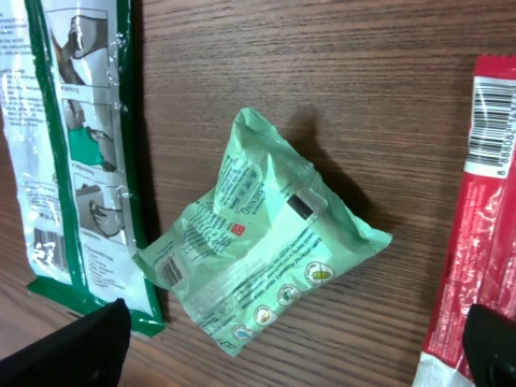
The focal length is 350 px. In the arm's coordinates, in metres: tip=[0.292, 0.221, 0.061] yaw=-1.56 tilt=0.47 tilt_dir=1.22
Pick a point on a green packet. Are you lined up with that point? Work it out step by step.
Green packet: at (270, 237)
Where the gripper would land: (349, 253)
Gap right in the image: about -0.035 m
Gap up in the image: about 0.000 m
Image right, in the arm's axes = (cos(yaw), sin(yaw)) = (cos(-1.56), sin(-1.56)) = (0.011, -1.000)
Image up, in the arm's axes = (-sin(yaw), cos(yaw)) = (1.000, 0.011)
Move = gap right * image right + gap up * image up = -0.035 * (0.011, -1.000) + 0.000 * (1.000, 0.011) = (0.000, 0.035) m
Goal = tip + move = (0.292, 0.221) + (0.000, 0.035) = (0.292, 0.256) m
Length of the move = sqrt(0.000^2 + 0.035^2) = 0.035 m
Lined up (within 0.02 m)? 0.035 >= 0.02, so no
